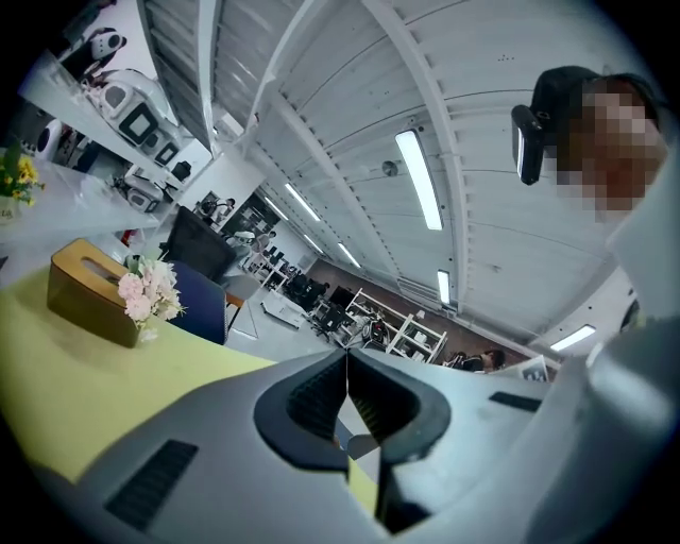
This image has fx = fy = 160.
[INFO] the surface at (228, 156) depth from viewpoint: 3.31 meters.
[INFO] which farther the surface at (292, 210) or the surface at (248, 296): The surface at (292, 210).
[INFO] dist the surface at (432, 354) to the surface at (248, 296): 3.74 meters.
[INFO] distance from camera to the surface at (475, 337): 3.05 meters.
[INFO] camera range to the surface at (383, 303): 4.36 meters.
